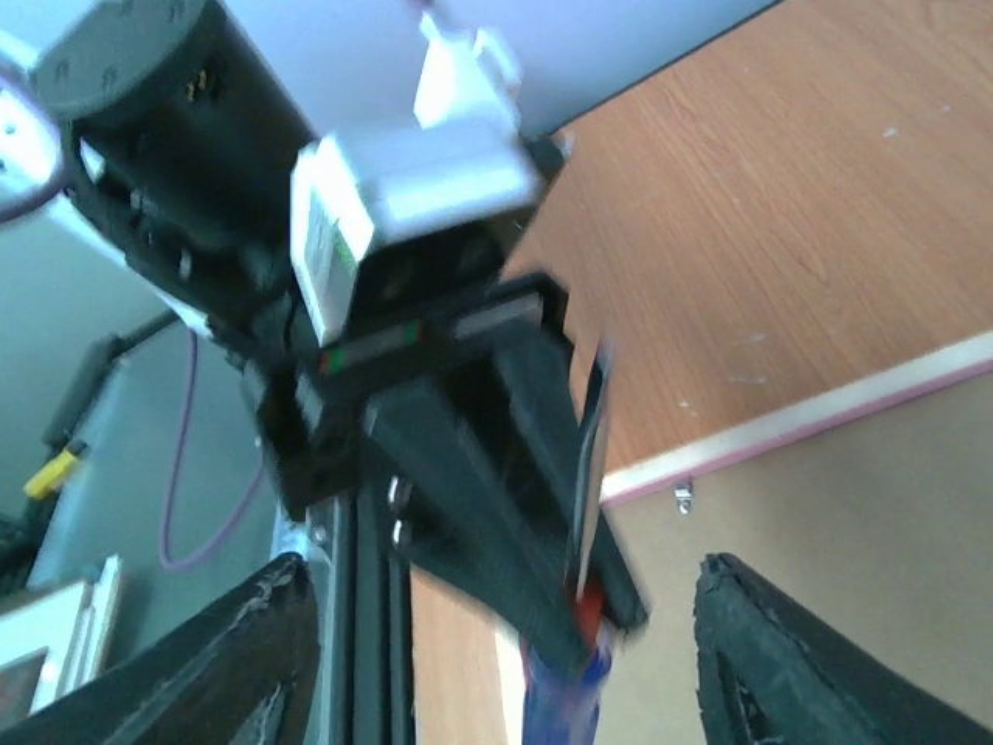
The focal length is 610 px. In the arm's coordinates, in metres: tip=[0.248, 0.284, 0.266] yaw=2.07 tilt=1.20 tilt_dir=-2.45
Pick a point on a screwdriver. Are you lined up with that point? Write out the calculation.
Screwdriver: at (560, 702)
Going straight down, the gripper lands: below the picture
Offset right in the picture ≈ -0.017 m
Offset up in the picture ≈ -0.008 m, after correcting for the viewing angle (in raw pixels, the point is above the landing spot)
Picture right, in the arm's axes = (cos(yaw), sin(yaw)) = (cos(2.07), sin(2.07)) = (-0.479, 0.878)
Picture up, in the arm's axes = (-sin(yaw), cos(yaw)) = (-0.878, -0.479)
Move = offset right × picture right + offset up × picture up = -0.017 × (-0.479, 0.878) + (-0.008) × (-0.878, -0.479) = (0.015, -0.011) m
Target = tip + move = (0.248, 0.284) + (0.015, -0.011) = (0.263, 0.273) m
Length of the move = √(0.015² + (-0.011)²) = 0.019 m
Lined up (within 0.02 m)? 0.019 < 0.02, so yes
